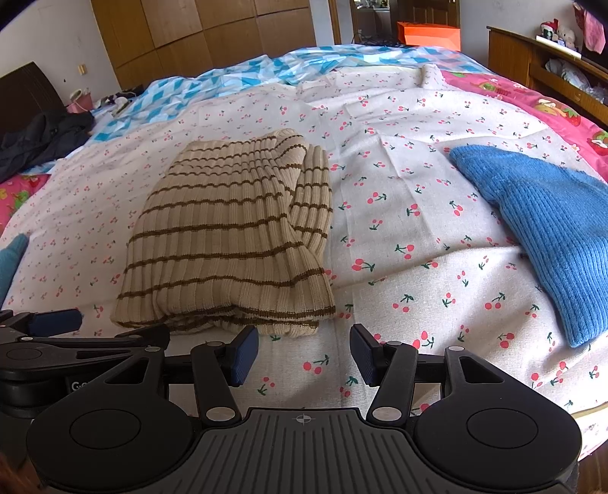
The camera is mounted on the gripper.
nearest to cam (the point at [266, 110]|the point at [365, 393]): The point at [365, 393]
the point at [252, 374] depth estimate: 18.1cm
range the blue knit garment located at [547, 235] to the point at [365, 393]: 18.7cm
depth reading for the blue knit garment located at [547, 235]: 16.3cm
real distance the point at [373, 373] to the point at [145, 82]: 262.2cm
